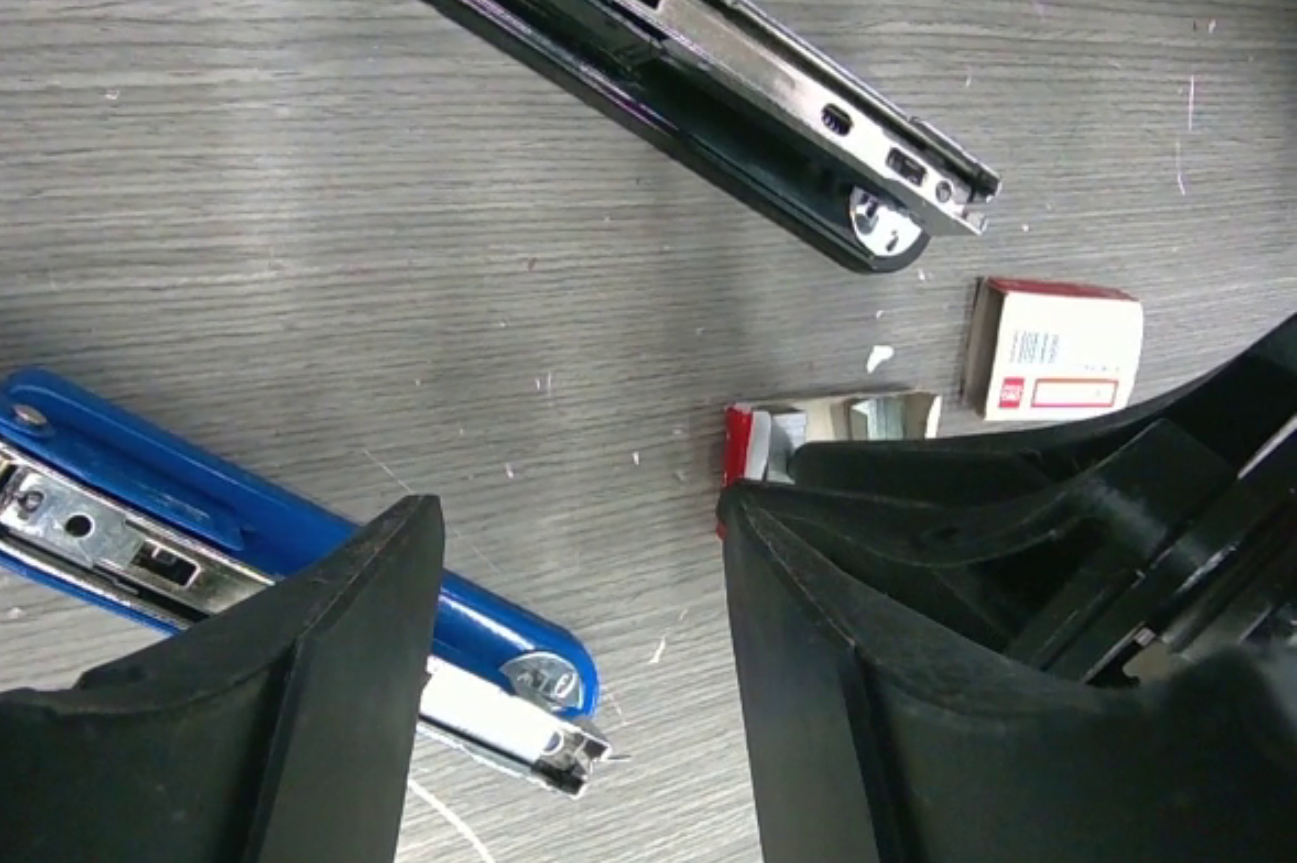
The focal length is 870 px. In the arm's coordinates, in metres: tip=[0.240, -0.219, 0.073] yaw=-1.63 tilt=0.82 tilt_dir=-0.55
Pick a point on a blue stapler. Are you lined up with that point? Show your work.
Blue stapler: pixel (31, 476)
Spot straight below the gripper: (465, 448)
Gap right in the picture ≈ -0.084 m
Gap up in the picture ≈ 0.008 m, ignoring height (the point only appears below the landing spot because of the viewpoint)
Picture right, in the arm's axes = (cos(yaw), sin(yaw)) = (cos(-1.63), sin(-1.63)) = (-0.059, -0.998)
Picture up, in the arm's axes = (-sin(yaw), cos(yaw)) = (0.998, -0.059)
Move = gap right × picture right + gap up × picture up = -0.084 × (-0.059, -0.998) + 0.008 × (0.998, -0.059) = (0.013, 0.083) m
Goal = tip + move = (0.240, -0.219) + (0.013, 0.083) = (0.253, -0.136) m
Distance to move = √(0.013² + 0.083²) = 0.084 m
Lined up (within 0.02 m)? 0.084 ≥ 0.02, so no
